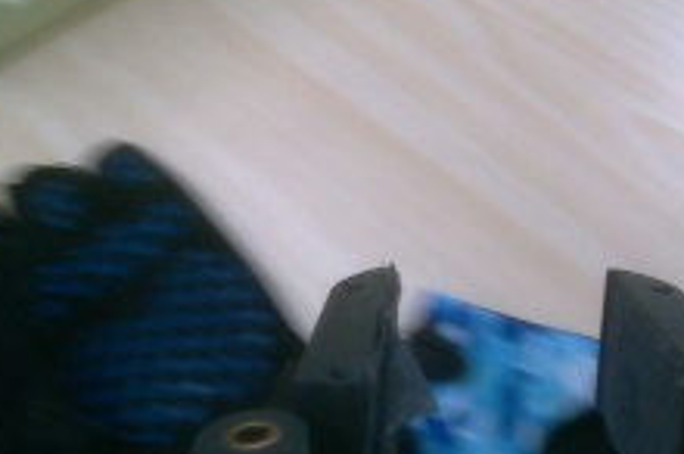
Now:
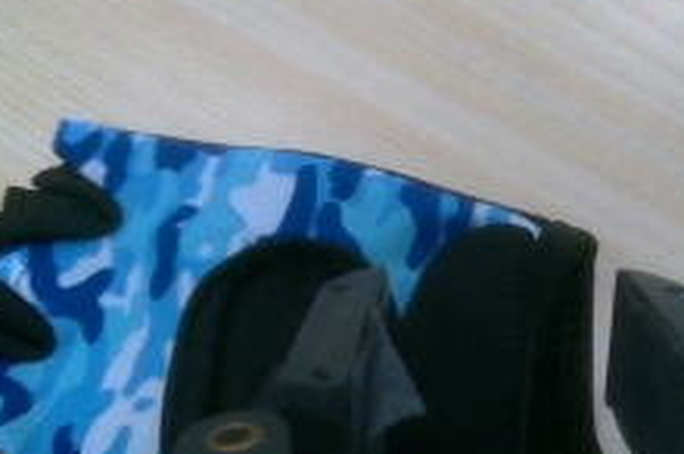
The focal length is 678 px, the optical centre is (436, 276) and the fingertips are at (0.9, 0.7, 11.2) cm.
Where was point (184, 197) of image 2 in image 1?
[519, 364]
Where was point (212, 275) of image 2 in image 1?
[554, 433]
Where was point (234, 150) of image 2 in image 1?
[558, 336]
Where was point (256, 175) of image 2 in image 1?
[578, 358]
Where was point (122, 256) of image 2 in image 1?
[479, 404]
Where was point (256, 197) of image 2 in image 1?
[578, 376]
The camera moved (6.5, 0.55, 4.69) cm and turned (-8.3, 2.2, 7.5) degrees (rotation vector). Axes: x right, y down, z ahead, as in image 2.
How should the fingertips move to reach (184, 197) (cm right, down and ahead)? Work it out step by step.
Match in image 1: (519, 364)
Lens distortion: small
Corrected for the turn = (519, 364) rotated by (8.3, -2.2, -7.5) degrees = (496, 256)
Shift in x = 496 - 184 = 312 px
Pixels from centre = 496 - 436 = 60 px
Depth = (focal length * move right - pixels from centre * move ahead) / shift = (678 * 6.5 - 60 * 4.69) / 312 = (4407 - 281.4) / 312 = 4125.6 / 312 = 13.2 cm
Right of the camera = (x - centre x) * depth / focal length = (184 - 436) * 13.2 / 678 = -4.9 cm
Down from the camera = (y - centre y) * depth / focal length = (197 - 276) * 13.2 / 678 = -1.5 cm
Offset = (right, down, depth) - fingertips = (-4.9, -1.5, 13.2) - (0.9, 0.7, 11.2) = (-5.8, -2.2, 2.0) cm
Between the fingers? no
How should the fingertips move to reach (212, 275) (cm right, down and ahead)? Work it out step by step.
Match in image 1: (554, 433)
Lens distortion: small
Corrected for the turn = (554, 433) rotated by (8.3, -2.2, -7.5) degrees = (538, 317)
Shift in x = 538 - 212 = 326 px
Pixels from centre = 538 - 436 = 102 px
Depth = (focal length * move right - pixels from centre * move ahead) / shift = (678 * 6.5 - 102 * 4.69) / 326 = (4407 - 478.38) / 326 = 3928.62 / 326 = 12.1 cm
Right of the camera = (x - centre x) * depth / focal length = (212 - 436) * 12.1 / 678 = -4.0 cm
Down from the camera = (y - centre y) * depth / focal length = (275 - 276) * 12.1 / 678 = 0.0 cm
Offset = (right, down, depth) - fingertips = (-4.0, 0.0, 12.1) - (0.9, 0.7, 11.2) = (-4.9, -0.7, 0.9) cm
Between the fingers? maybe
